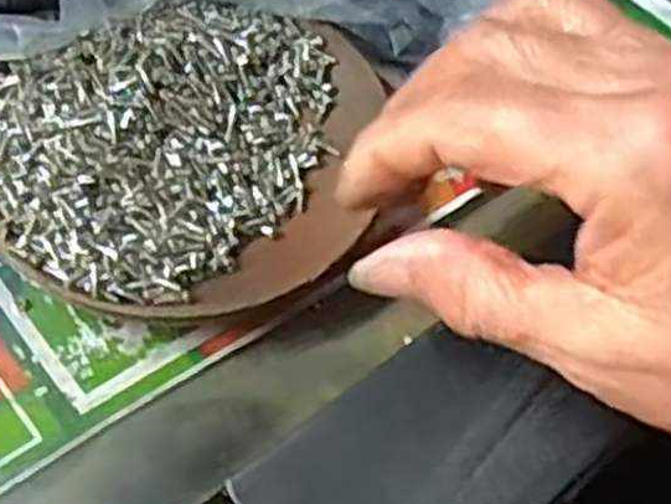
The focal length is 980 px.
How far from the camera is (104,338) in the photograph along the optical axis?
9.89 inches

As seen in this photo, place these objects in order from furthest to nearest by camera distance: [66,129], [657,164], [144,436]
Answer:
[66,129] → [144,436] → [657,164]

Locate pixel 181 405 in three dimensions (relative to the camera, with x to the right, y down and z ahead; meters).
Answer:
(-0.038, 0.038, 0.240)

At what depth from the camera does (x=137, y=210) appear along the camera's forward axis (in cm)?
25.5

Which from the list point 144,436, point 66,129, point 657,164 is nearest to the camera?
point 657,164

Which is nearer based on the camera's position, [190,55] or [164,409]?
[164,409]

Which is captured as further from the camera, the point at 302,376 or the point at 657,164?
the point at 302,376

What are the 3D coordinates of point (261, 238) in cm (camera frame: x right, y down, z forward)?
(-2.0, -0.3, 26.2)

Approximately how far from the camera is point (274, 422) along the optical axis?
0.791 ft

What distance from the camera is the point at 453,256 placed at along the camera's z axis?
0.212 m

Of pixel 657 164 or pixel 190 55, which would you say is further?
pixel 190 55

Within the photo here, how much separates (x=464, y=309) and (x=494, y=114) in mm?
43

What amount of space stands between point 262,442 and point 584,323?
0.085m

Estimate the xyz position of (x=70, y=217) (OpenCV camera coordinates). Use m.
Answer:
(-0.068, -0.009, 0.248)

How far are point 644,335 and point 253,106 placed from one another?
0.442ft

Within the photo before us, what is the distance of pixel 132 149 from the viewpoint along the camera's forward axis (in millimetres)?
259

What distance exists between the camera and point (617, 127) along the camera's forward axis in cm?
18.2

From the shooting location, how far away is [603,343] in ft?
0.649

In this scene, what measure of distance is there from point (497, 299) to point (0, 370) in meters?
0.126

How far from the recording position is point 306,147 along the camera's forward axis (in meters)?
0.279

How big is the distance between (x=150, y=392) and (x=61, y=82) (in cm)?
8.9

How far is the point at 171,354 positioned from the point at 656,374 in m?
0.117

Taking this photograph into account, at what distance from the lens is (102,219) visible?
0.250 meters
